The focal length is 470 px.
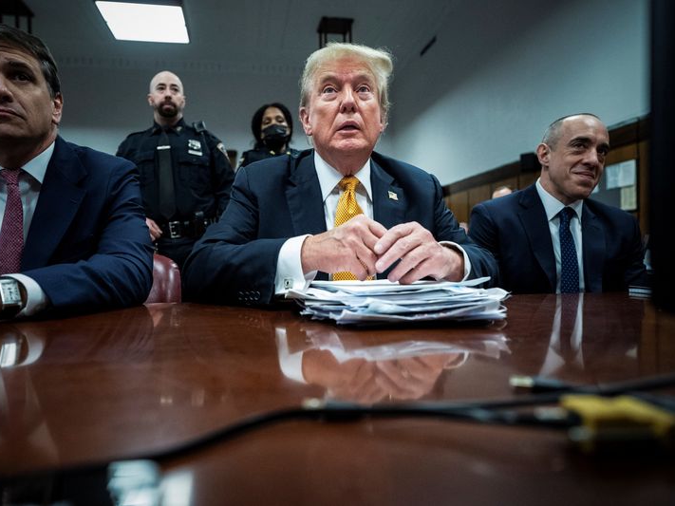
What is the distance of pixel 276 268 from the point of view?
1.05 metres

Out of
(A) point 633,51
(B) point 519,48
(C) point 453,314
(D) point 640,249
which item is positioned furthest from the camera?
(B) point 519,48

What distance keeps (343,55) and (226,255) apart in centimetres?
80

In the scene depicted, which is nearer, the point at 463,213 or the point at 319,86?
the point at 319,86

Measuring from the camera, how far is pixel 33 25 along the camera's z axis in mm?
5677

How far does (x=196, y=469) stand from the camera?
0.83ft

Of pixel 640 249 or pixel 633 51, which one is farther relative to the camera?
pixel 633 51

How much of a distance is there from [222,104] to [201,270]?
682 cm

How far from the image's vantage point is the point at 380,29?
615 centimetres

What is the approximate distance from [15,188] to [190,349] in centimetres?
102

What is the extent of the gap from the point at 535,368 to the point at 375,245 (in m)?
0.51

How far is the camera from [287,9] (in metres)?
5.51

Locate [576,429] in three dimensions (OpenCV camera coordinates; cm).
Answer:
(14, 10, 28)

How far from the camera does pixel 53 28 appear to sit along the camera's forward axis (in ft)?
19.1

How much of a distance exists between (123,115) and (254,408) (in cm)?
777

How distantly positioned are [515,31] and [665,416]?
17.1 feet

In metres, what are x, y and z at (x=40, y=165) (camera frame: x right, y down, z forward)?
(-0.84, -0.25, 1.30)

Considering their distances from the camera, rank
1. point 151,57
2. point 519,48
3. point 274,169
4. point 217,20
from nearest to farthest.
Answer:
point 274,169 → point 519,48 → point 217,20 → point 151,57

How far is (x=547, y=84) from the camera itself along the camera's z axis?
13.9ft

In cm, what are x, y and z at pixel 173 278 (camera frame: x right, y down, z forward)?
(-50, 8, 141)

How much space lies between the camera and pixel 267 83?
7.51 metres

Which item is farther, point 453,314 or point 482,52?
point 482,52

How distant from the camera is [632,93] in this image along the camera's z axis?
3354 mm
